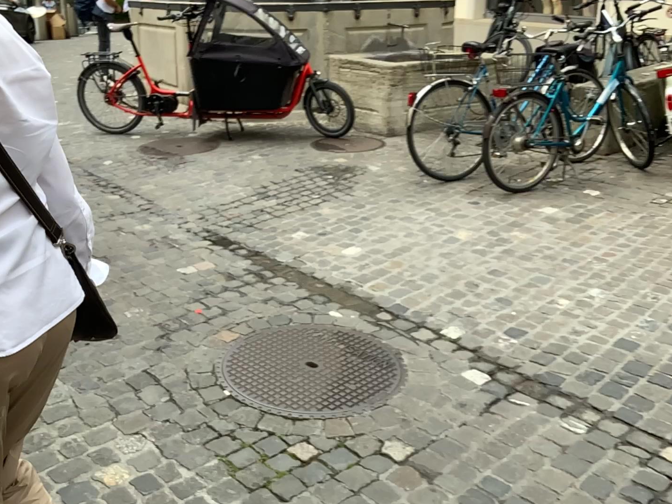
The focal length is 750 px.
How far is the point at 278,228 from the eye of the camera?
4.47 meters

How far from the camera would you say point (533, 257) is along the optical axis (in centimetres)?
399

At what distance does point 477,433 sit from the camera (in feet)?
8.29

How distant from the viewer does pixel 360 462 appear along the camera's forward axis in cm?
234

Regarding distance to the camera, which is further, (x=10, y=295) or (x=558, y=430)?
(x=558, y=430)

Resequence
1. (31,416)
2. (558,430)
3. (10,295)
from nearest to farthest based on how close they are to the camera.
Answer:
(10,295), (31,416), (558,430)

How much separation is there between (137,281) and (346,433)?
163cm

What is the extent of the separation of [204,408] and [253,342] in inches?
21.1

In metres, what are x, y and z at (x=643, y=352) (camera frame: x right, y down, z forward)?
(1.22, 0.40, 3.08)

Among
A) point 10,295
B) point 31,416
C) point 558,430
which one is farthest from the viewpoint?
point 558,430

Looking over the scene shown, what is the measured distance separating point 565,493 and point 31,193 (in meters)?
1.76

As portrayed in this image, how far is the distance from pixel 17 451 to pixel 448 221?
3406 millimetres

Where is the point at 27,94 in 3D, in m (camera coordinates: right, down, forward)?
(-0.47, -0.24, 1.12)

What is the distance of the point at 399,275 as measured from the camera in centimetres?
381

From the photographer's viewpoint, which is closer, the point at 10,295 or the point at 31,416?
the point at 10,295

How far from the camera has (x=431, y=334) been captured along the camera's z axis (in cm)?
321

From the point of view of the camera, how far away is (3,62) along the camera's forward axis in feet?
3.56

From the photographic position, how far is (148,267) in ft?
12.7

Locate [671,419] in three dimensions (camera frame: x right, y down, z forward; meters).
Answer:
(1.14, 0.57, 2.64)

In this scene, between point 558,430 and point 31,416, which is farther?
point 558,430

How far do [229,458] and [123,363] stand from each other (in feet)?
2.47

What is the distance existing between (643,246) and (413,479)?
241cm

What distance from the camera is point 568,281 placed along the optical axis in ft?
12.1
